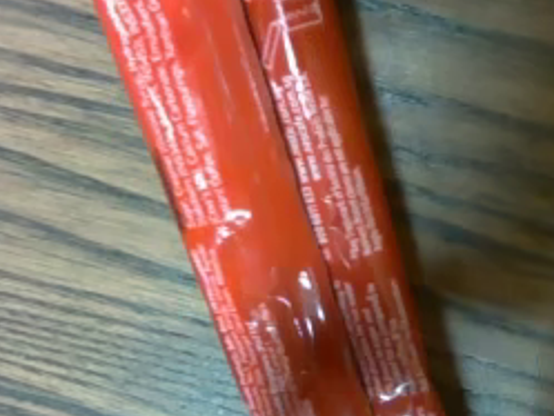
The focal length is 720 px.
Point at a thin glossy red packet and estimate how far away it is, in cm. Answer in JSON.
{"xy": [236, 72], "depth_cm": 8.5}
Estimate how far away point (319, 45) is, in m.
0.084
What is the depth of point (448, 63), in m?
0.090
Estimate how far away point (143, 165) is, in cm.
10.1
